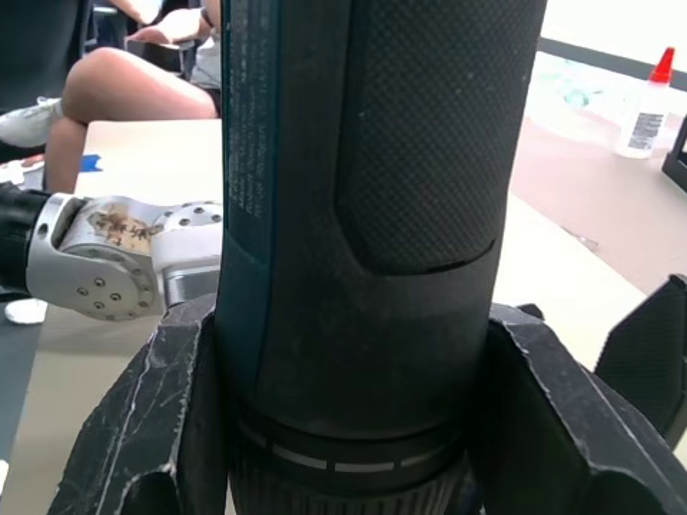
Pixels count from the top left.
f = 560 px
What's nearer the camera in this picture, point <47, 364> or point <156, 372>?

Point <156, 372>

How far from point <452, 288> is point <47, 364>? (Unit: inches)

11.6 in

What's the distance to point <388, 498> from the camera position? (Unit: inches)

3.0 in

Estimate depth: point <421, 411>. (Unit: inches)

2.9 in

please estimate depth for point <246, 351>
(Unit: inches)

2.8 in

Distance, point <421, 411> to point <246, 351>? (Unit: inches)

0.9 in

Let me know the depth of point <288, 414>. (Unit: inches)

2.8 in

